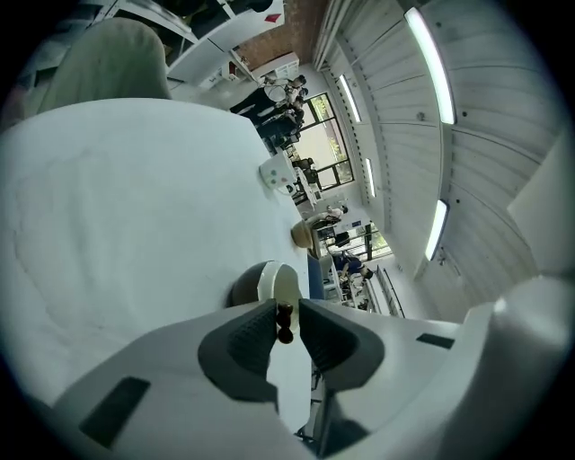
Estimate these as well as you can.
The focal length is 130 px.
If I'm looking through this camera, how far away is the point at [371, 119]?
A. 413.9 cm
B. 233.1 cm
B
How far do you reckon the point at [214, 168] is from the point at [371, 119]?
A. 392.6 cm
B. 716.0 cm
A
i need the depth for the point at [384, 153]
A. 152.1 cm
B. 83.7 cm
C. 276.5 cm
C
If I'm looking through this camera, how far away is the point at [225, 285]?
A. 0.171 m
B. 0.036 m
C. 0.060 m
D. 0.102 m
A
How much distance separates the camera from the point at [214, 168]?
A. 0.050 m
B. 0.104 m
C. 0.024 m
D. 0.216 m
D
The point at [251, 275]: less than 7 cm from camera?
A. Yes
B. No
B
